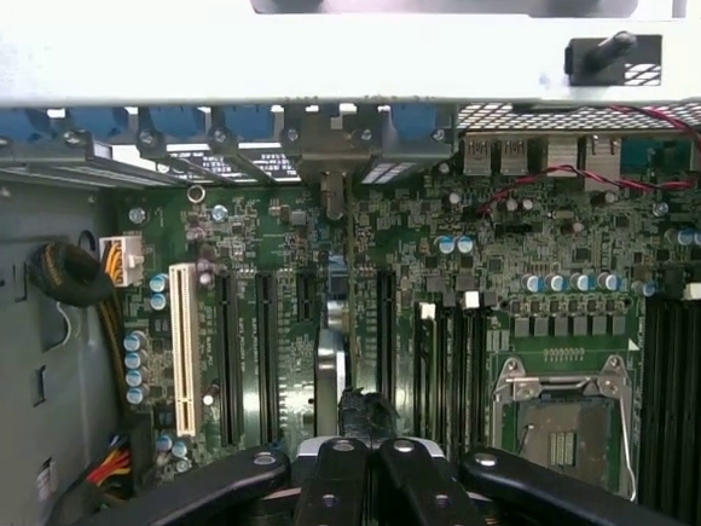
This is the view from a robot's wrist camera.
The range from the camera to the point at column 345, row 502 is 8.2 centimetres.
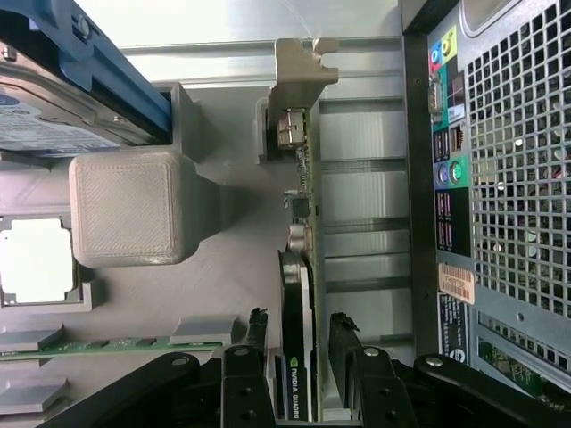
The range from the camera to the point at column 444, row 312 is 22.0 centimetres.
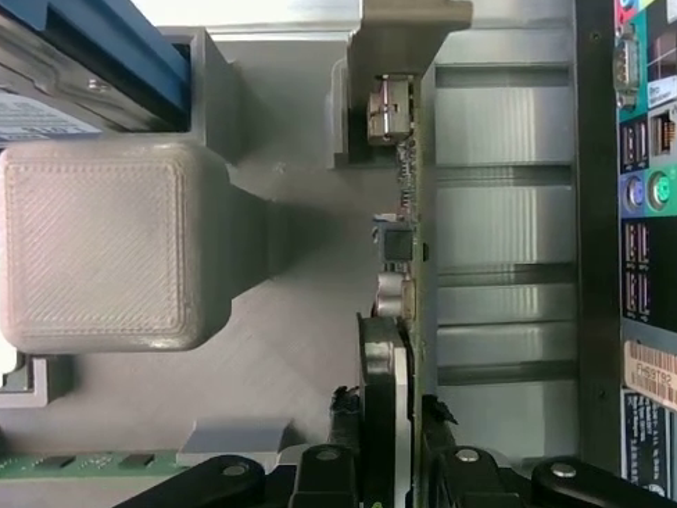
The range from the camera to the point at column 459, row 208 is 21.7 centimetres.
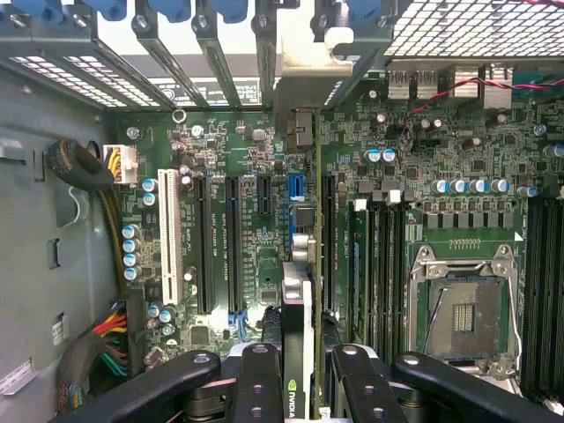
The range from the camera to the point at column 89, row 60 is 13.4 centimetres.
